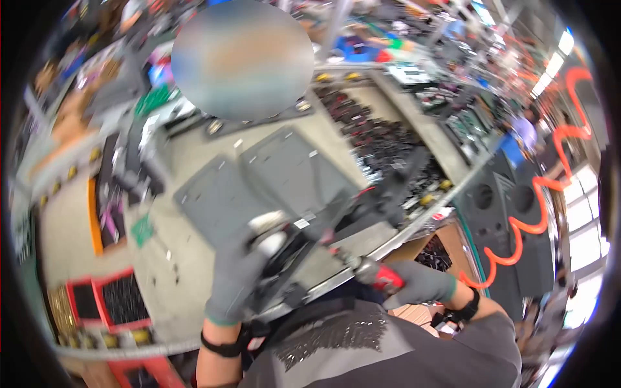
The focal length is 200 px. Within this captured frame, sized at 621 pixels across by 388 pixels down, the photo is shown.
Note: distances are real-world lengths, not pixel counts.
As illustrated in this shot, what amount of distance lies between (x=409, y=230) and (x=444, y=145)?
0.43 metres

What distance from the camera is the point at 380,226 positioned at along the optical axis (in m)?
0.45

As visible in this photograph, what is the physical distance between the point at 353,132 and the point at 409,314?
694 millimetres

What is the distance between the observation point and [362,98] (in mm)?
689

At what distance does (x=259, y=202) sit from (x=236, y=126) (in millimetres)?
213

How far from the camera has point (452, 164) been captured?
0.61 meters

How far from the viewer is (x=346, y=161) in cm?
46.7

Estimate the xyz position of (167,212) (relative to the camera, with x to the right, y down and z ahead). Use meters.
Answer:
(-0.294, 0.040, 0.328)

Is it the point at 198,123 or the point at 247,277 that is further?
the point at 198,123

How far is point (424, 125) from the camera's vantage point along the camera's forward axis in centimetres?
63.7

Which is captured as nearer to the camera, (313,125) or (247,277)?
(247,277)

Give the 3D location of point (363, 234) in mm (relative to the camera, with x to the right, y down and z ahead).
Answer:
(118, 93, 425)

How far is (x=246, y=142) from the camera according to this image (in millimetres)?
427

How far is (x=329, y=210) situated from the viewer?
0.31 meters

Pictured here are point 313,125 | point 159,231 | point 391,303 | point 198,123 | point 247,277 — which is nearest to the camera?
point 247,277

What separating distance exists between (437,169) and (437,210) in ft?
0.73

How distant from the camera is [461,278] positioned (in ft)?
2.10

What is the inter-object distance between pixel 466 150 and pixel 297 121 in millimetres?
735

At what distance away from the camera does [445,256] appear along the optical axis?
0.74 metres

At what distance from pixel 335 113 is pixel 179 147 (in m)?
0.49

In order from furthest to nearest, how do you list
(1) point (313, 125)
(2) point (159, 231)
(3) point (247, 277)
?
(1) point (313, 125) > (2) point (159, 231) > (3) point (247, 277)

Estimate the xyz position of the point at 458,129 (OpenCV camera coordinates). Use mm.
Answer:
(633, -271, 643)
